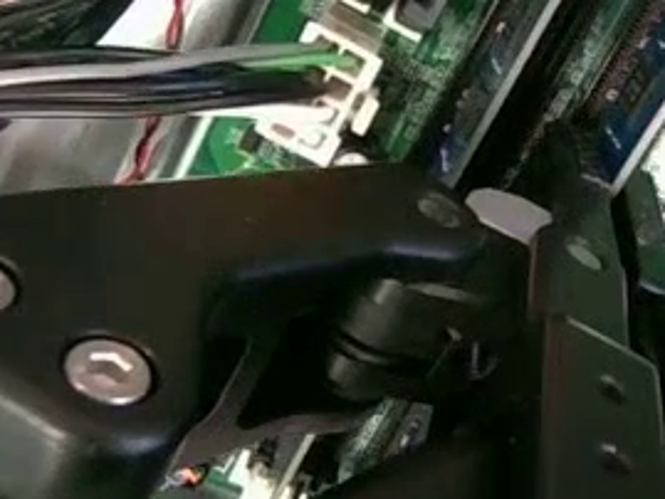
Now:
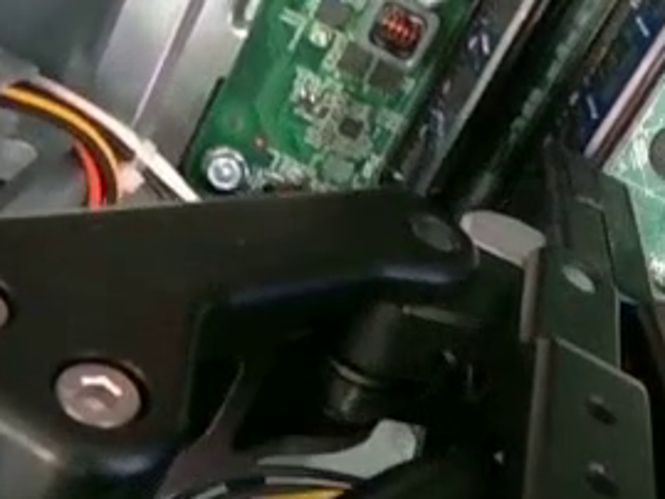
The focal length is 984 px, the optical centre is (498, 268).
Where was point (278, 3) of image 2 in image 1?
hidden
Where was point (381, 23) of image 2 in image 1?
hidden
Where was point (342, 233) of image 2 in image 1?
on the gripper
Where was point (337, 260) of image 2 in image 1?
on the gripper
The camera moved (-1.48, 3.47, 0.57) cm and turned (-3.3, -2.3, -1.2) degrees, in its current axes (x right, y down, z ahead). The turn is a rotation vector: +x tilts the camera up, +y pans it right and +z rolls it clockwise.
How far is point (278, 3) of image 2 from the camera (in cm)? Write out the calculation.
In image 1: hidden, so can't triangulate
Depth by eye ≈ 17.1 cm
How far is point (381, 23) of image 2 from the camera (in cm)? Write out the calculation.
In image 1: hidden, so can't triangulate
Depth by eye ≈ 16.6 cm
